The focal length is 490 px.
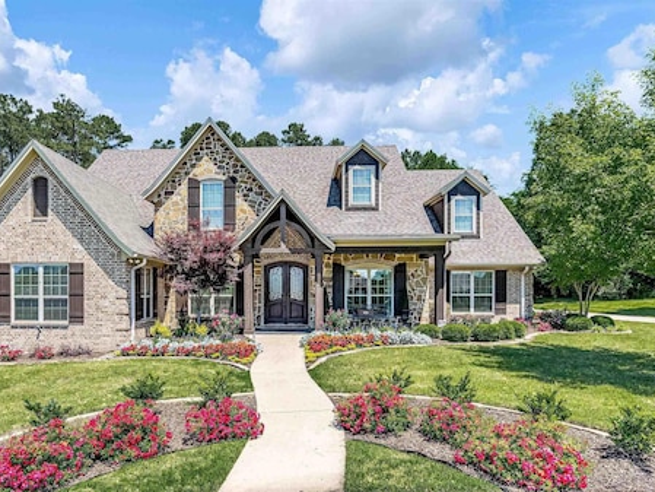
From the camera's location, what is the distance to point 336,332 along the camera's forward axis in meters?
16.8

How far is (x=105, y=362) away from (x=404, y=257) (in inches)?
455

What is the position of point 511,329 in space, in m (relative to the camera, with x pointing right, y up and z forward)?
(6.61, -3.02, 18.61)

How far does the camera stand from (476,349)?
52.5ft

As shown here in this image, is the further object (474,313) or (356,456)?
(474,313)

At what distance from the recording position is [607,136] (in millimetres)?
14448

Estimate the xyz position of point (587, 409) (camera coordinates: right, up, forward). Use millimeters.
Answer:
(4699, -2983, 9491)

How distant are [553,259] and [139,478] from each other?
21.4 meters

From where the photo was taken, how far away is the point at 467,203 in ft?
69.6

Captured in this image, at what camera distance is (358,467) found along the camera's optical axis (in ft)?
21.3

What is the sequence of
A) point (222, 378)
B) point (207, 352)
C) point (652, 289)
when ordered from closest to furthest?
point (222, 378) < point (207, 352) < point (652, 289)

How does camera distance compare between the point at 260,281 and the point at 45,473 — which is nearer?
the point at 45,473

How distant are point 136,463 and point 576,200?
534 inches

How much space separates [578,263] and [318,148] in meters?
11.8

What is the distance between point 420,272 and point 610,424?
458 inches

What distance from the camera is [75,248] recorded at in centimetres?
1497

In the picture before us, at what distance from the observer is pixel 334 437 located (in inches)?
298

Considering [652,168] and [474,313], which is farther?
[474,313]

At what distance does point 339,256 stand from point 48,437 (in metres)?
13.7

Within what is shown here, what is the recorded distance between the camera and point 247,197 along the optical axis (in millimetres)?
18506

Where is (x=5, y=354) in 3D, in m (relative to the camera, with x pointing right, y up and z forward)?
(-9.76, -3.27, 14.03)

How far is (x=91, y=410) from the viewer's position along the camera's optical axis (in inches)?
343

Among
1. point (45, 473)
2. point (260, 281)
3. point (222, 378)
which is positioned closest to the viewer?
point (45, 473)
